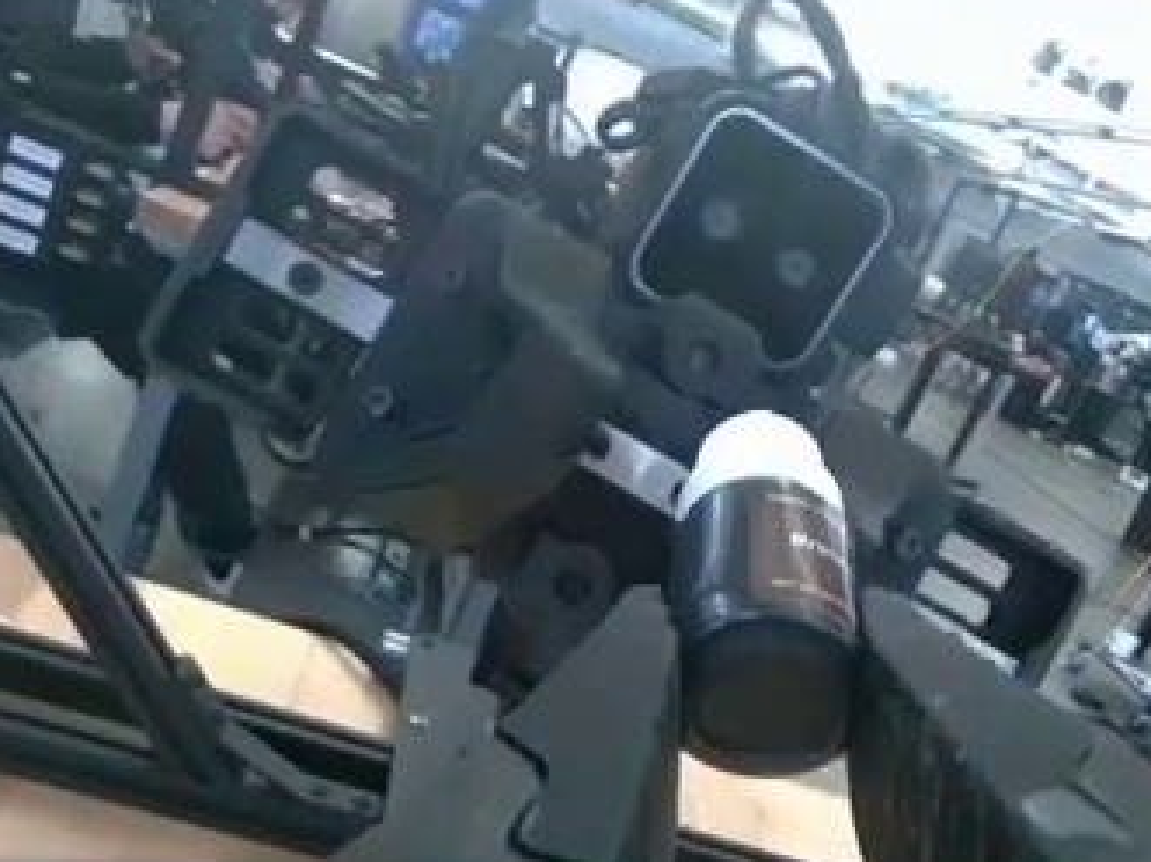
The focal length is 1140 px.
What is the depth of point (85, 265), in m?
1.694
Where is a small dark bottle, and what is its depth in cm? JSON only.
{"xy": [766, 543], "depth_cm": 10.7}
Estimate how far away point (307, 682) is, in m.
0.608
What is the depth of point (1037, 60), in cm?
500.8
